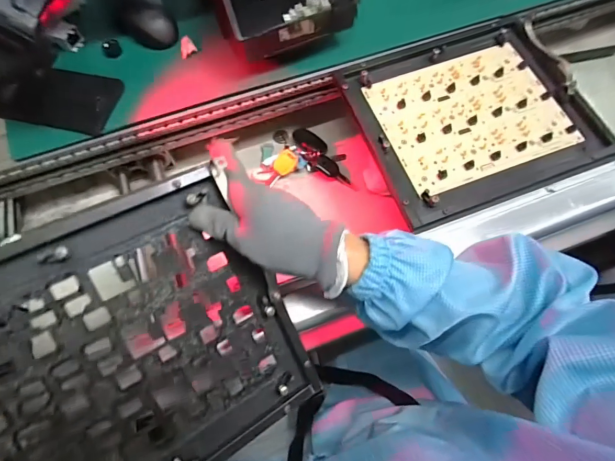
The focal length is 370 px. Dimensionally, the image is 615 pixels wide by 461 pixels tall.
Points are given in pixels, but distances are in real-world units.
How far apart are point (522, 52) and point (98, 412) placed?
0.62 m

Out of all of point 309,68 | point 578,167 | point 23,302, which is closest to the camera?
point 23,302

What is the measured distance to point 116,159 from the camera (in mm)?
473

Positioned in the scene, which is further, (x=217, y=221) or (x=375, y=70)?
(x=375, y=70)

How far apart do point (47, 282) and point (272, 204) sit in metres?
0.18

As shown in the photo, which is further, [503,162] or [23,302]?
[503,162]

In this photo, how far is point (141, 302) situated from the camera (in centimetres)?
30.3

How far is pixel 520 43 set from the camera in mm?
504

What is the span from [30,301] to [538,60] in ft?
2.04

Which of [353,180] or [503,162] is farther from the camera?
[353,180]

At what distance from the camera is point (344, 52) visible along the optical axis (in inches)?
19.29

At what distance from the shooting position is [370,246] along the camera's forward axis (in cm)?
29.6

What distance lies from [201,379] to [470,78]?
47.2 cm

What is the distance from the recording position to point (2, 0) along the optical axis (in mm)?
297

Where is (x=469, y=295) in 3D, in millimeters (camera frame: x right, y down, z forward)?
(125, 50, 286)

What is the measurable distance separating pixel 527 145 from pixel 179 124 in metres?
0.42

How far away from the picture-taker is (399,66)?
0.47 metres

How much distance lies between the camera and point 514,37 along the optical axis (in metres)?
0.51

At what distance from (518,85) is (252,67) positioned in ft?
1.14

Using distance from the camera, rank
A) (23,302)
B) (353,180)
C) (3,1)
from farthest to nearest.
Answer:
(353,180), (3,1), (23,302)

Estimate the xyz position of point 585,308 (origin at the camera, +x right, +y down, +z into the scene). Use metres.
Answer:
(0.192, 0.054, 0.256)

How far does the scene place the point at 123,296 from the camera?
29.9cm

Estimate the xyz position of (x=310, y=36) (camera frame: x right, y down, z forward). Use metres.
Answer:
(0.003, -0.232, 0.438)
